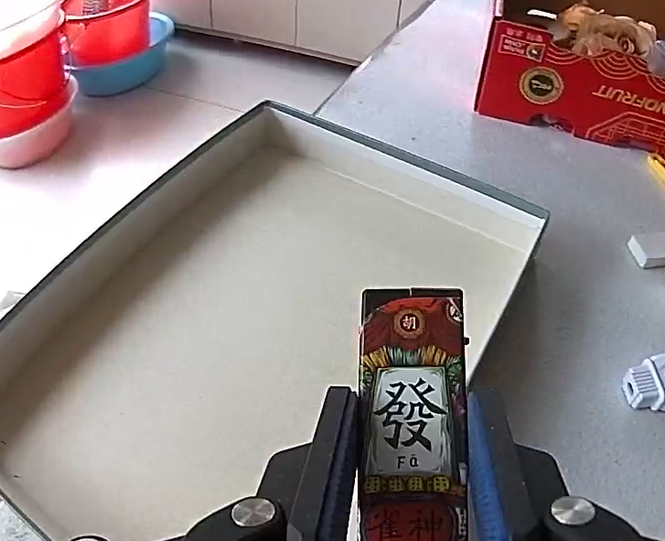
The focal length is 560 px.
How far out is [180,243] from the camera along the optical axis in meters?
0.33

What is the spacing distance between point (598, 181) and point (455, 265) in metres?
0.16

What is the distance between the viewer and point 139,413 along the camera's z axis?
10.00 inches

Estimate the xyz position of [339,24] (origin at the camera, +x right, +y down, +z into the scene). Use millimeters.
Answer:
(5, -639, 1370)

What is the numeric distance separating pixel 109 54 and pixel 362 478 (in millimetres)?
1510

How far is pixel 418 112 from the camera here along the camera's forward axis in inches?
17.35

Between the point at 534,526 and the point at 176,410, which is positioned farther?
the point at 176,410

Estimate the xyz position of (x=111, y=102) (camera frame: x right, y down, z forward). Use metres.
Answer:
(-0.616, -0.448, 1.410)

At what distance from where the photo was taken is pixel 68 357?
0.27m

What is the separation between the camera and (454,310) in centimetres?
12.7

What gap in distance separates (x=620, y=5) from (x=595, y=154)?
26.0 cm

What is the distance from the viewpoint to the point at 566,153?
1.362ft

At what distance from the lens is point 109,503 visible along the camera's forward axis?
22.4 cm

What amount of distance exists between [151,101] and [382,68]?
3.633 feet

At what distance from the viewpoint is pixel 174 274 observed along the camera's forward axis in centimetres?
31.1

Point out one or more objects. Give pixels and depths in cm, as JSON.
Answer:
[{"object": "printed mahjong-design box", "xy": [412, 399], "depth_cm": 11.9}, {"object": "empty shallow tray", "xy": [77, 299], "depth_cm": 28.7}]

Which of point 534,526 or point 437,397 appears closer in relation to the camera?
point 534,526

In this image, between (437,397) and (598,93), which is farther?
(598,93)
